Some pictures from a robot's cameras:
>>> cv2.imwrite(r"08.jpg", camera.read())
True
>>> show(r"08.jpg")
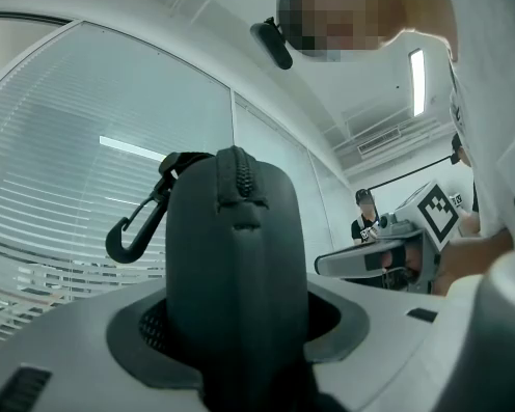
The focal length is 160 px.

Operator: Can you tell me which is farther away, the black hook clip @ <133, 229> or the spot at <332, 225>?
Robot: When the black hook clip @ <133, 229> and the spot at <332, 225> are compared by camera distance, the farther is the spot at <332, 225>.
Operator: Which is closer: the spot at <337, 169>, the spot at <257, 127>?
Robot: Measured from the camera, the closer of the spot at <337, 169> and the spot at <257, 127> is the spot at <257, 127>.
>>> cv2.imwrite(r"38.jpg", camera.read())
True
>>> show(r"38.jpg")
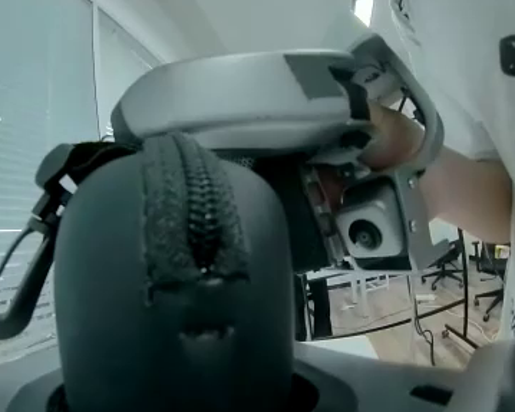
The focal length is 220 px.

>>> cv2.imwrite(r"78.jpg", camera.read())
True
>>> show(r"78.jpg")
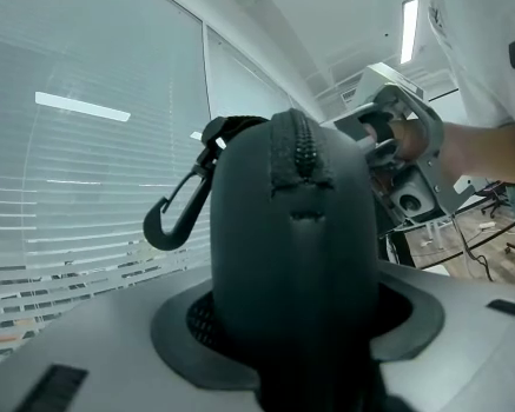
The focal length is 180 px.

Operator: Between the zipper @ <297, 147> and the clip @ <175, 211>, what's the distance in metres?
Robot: Measured point to point, the zipper @ <297, 147> and the clip @ <175, 211> are 0.50 m apart.
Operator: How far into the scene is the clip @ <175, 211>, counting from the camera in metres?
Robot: The z-distance from the camera to the clip @ <175, 211> is 0.50 m.
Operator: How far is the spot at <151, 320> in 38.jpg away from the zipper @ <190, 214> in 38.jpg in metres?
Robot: The segment joining the spot at <151, 320> in 38.jpg and the zipper @ <190, 214> in 38.jpg has a length of 0.03 m.
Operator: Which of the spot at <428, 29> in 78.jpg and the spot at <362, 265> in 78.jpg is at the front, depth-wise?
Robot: The nearer to the camera, of the spot at <428, 29> in 78.jpg and the spot at <362, 265> in 78.jpg, is the spot at <362, 265> in 78.jpg.
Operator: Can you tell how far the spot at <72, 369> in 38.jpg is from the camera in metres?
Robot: The spot at <72, 369> in 38.jpg is at a depth of 0.04 m.
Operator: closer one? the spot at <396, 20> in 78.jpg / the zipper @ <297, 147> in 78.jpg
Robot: The spot at <396, 20> in 78.jpg and the zipper @ <297, 147> in 78.jpg differ in depth, and the closer of them is the zipper @ <297, 147> in 78.jpg.
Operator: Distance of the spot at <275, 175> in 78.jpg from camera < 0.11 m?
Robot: Yes.
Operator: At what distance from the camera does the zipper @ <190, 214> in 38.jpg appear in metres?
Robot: The distance from the camera to the zipper @ <190, 214> in 38.jpg is 0.05 m.
